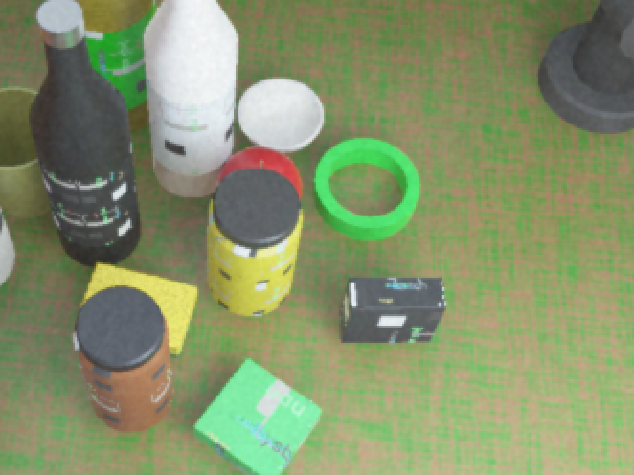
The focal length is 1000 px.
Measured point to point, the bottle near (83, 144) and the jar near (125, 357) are 6.4 inches apart.
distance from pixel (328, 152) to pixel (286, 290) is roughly 6.1 inches
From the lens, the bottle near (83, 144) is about 29.2 inches away.
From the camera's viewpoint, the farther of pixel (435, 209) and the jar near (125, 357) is pixel (435, 209).
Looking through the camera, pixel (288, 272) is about 33.7 inches away.
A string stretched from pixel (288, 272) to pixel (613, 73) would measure 15.3 inches.
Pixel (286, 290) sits 35.0 inches from the camera.
